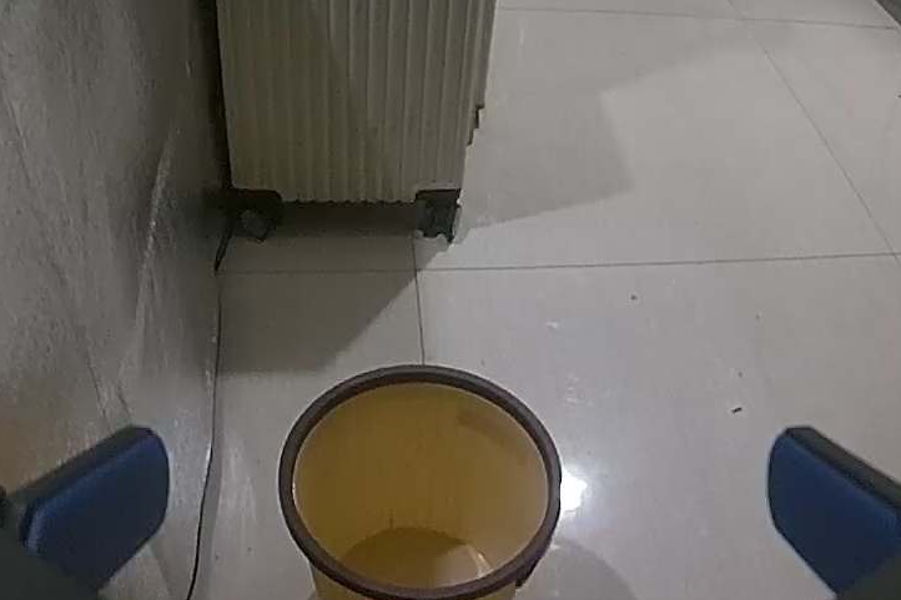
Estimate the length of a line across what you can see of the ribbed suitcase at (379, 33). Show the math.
Physical size: about 34.3 cm
Opposite edges: (219, 31), (485, 35)
Size in the image = sqrt((485 - 219)^2 + (35 - 31)^2) = 266 px
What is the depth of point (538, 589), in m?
0.96
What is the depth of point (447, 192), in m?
1.35
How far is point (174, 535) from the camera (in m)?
0.86
